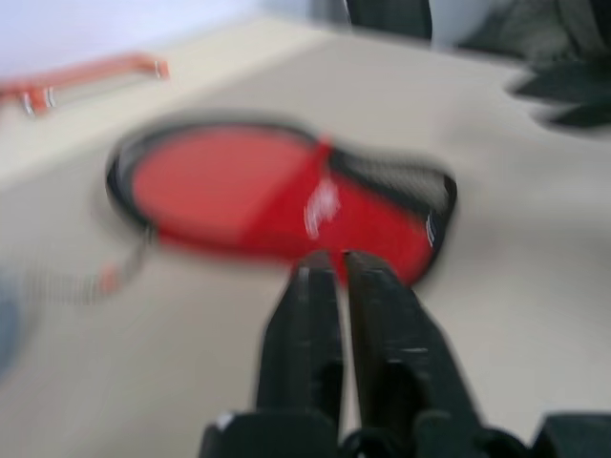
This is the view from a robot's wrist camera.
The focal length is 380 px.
What's the camera's distance to the spot at (x=229, y=13)? Approximately 708 millimetres.
How much farther from the camera is the spot at (x=134, y=179) than the spot at (x=401, y=309)? Depth difference is 245 millimetres.
From where this photo was taken, how far away is the spot at (x=414, y=419)? I'd estimate 61 millimetres.
For this image, determine the depth of the spot at (x=285, y=143). Looks like 360 millimetres.
Which is nearer to the camera, would you say: the spot at (x=400, y=193) or the spot at (x=538, y=409)? The spot at (x=538, y=409) is closer.
